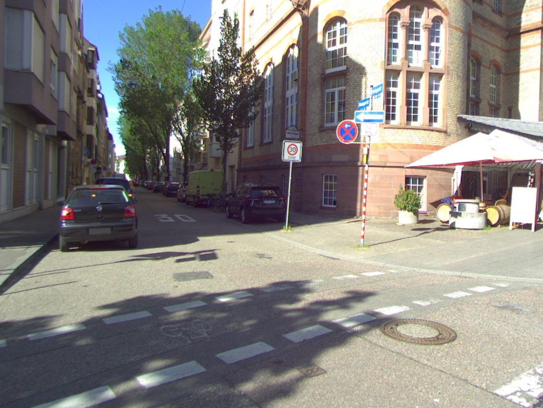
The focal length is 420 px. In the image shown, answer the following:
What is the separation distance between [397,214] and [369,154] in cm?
273

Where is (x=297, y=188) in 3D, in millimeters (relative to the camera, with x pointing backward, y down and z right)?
(-21847, -812, 1422)

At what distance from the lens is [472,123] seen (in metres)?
19.1

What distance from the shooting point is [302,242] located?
37.7ft

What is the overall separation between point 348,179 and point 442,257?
9.61m

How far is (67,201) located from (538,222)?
45.3ft

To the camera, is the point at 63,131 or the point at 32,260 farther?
the point at 63,131

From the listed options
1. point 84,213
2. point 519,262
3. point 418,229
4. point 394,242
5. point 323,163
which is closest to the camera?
point 519,262

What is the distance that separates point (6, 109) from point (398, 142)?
14278mm

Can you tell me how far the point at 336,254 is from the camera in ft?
31.3

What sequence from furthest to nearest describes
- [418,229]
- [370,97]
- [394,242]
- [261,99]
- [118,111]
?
[118,111], [261,99], [370,97], [418,229], [394,242]

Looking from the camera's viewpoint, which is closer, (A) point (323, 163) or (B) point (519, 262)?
(B) point (519, 262)

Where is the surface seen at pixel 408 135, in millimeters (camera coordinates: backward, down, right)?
(-17500, -2830, 5885)

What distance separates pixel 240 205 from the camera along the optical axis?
57.8ft

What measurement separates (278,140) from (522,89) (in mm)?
15118

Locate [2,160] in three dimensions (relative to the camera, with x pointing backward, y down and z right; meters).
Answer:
(-14.16, -1.34, -8.48)

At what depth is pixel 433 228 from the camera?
1353cm

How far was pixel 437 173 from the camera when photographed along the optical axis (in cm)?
1773

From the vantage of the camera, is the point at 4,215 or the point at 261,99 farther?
the point at 261,99

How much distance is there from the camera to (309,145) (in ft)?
68.2

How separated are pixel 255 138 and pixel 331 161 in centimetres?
1196

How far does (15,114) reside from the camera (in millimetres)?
15362

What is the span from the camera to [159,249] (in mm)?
9930
